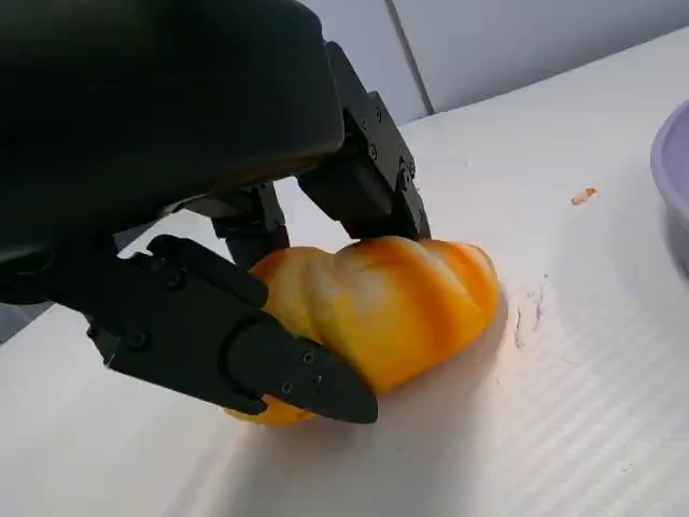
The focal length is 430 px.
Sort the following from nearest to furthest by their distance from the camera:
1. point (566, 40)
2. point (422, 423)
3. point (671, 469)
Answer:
point (671, 469) < point (422, 423) < point (566, 40)

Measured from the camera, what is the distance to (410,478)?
0.116 meters

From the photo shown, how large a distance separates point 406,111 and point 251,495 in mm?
377

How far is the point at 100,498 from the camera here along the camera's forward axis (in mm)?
168

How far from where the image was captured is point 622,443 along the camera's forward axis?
3.91 inches

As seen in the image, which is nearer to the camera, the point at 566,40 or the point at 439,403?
the point at 439,403

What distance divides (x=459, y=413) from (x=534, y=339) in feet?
0.114

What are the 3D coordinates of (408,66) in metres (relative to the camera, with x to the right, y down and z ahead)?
(0.055, -0.184, 0.399)

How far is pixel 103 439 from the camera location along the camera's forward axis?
20.3cm

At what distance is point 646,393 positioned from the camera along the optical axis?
10.6cm

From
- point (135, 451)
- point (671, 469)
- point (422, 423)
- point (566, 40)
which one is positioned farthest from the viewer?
point (566, 40)

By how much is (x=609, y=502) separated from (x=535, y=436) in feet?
0.071

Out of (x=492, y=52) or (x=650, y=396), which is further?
(x=492, y=52)

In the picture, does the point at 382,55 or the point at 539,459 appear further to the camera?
the point at 382,55

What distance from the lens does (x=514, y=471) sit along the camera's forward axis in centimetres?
10.5

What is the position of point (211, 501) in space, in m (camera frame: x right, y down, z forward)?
(-0.047, 0.081, 0.141)

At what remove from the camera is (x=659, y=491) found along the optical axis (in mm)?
89

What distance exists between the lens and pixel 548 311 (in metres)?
0.142

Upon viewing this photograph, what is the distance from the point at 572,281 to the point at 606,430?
0.192ft

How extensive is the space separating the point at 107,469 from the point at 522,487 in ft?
0.565

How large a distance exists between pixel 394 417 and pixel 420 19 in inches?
13.58

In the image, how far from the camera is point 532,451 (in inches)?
4.22

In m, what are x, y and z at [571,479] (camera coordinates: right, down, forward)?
(0.052, 0.052, 0.098)
